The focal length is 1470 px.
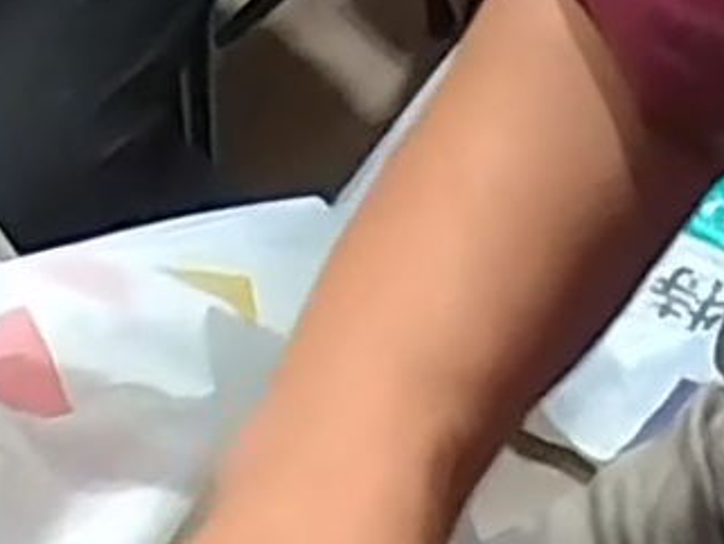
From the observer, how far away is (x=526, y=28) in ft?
1.241

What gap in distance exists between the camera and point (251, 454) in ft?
0.985

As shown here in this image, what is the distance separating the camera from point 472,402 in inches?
12.21

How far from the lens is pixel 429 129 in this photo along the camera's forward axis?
0.384 metres

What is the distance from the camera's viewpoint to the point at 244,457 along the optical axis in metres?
0.300

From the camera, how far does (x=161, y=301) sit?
1.393ft

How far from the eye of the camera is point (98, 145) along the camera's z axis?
741 millimetres

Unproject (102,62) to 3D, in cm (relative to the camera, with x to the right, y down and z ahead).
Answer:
(-13.2, -10.7, 73.6)

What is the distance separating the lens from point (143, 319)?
1.374 feet

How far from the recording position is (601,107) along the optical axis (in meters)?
0.361

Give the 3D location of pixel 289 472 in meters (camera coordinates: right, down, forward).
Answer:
(-0.014, 0.039, 0.292)
